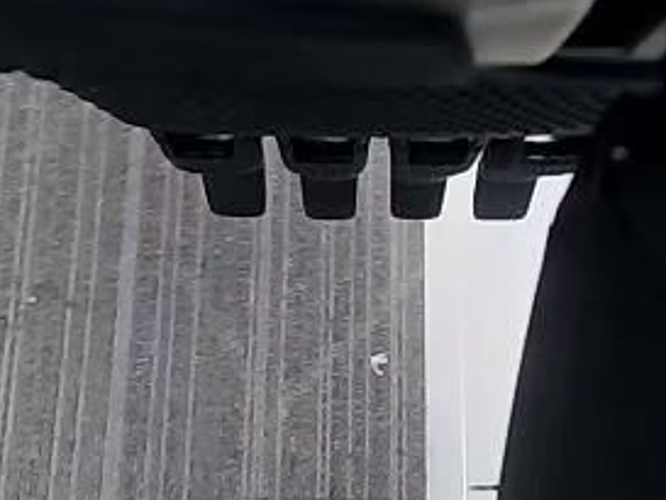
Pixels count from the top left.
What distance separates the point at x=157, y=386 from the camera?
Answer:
582 mm.
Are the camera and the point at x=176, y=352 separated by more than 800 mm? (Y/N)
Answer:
N.
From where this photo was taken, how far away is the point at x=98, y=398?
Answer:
569 mm.
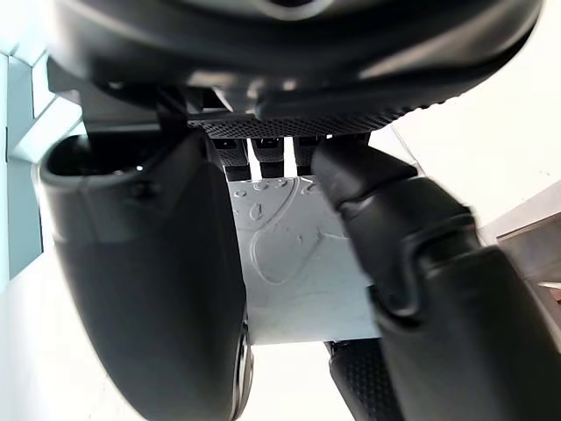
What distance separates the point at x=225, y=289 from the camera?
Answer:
61 mm.
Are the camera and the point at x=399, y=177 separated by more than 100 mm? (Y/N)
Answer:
N.
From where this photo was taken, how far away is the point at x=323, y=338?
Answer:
91 mm.
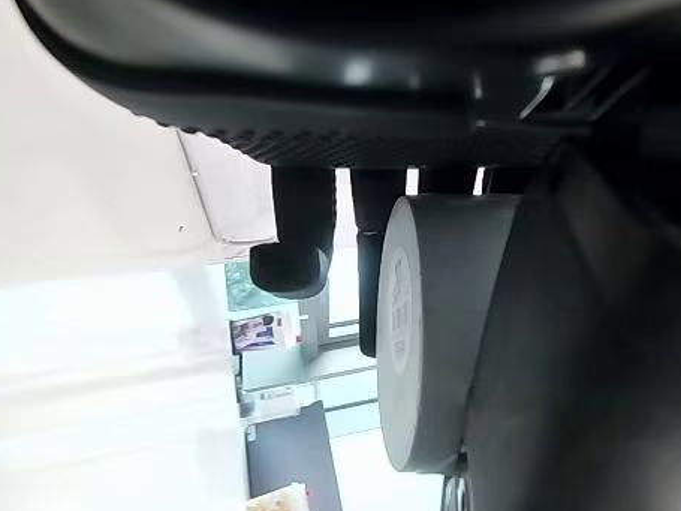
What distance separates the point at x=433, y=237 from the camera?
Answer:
85 mm.
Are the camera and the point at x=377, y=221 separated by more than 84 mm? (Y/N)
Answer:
Y.
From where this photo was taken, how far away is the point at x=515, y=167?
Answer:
98 mm.
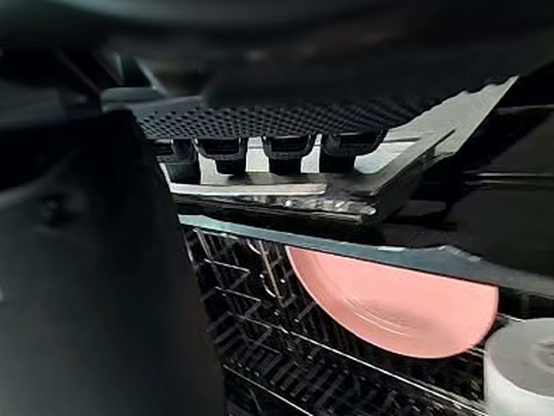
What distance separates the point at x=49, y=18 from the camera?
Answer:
45 mm.
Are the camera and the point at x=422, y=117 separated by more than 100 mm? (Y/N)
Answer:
Y.
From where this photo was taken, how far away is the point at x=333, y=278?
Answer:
458 mm.
